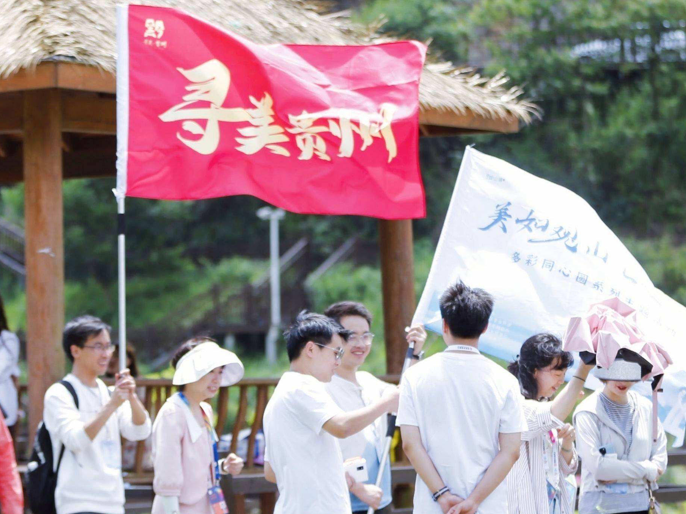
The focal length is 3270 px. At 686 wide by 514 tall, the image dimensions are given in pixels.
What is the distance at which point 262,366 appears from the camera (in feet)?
261

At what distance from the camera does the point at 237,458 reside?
577 inches

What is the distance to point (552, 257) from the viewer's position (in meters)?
14.4

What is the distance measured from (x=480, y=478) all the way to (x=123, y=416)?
366 cm

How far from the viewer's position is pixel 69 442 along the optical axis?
15.0 meters

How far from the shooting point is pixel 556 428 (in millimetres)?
13641

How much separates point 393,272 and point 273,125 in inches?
322

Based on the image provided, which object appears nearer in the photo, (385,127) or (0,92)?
(385,127)

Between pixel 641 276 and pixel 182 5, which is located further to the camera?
pixel 182 5

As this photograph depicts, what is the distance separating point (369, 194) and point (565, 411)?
326cm

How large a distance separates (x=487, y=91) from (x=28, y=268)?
5.30 metres

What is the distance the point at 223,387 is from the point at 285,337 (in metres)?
5.77

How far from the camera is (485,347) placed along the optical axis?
14.2 metres

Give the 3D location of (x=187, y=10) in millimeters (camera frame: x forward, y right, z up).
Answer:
(21432, -1021, 1618)

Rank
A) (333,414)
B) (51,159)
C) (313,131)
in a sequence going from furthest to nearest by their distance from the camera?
(51,159) > (313,131) > (333,414)

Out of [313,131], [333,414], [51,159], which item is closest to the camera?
[333,414]

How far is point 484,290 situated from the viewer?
564 inches

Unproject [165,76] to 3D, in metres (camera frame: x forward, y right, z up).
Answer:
(15.31, -0.83, 0.85)

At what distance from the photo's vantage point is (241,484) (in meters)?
17.3

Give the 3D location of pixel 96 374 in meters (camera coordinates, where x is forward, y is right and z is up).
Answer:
(15.16, -1.14, -0.55)

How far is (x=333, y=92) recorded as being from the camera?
642 inches

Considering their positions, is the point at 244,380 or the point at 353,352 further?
the point at 244,380

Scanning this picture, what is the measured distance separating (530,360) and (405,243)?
399 inches
